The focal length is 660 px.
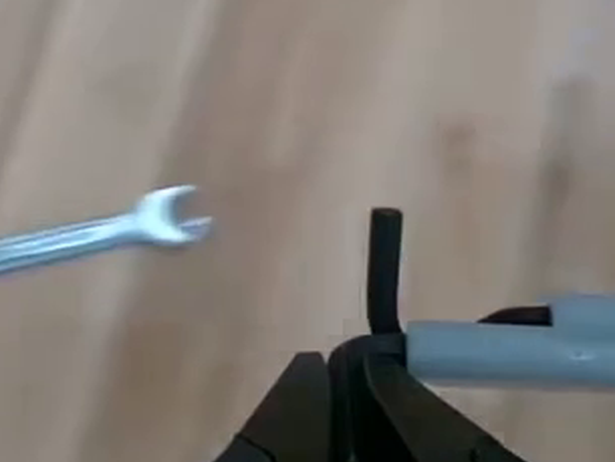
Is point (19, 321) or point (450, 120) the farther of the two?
point (450, 120)

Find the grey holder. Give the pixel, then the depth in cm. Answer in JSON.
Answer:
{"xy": [581, 348], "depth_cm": 11.5}

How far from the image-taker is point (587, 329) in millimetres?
117

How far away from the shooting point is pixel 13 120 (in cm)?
22.4

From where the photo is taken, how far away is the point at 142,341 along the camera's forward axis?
0.235 metres

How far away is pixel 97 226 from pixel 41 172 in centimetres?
2.7

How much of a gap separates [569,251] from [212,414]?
198mm

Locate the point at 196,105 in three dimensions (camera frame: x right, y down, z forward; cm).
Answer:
(-4.3, -4.8, 25.4)

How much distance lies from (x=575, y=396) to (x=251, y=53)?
22.7cm

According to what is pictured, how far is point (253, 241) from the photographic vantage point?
0.258 meters

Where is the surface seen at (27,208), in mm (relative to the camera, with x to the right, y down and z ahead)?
(-98, -8, 223)

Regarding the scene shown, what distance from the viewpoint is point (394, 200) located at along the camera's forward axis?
0.947 feet

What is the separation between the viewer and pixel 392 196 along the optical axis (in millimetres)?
288

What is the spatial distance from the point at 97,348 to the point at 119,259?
3.3 cm

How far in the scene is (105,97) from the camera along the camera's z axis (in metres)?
0.240

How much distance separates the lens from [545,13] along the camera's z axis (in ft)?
1.119
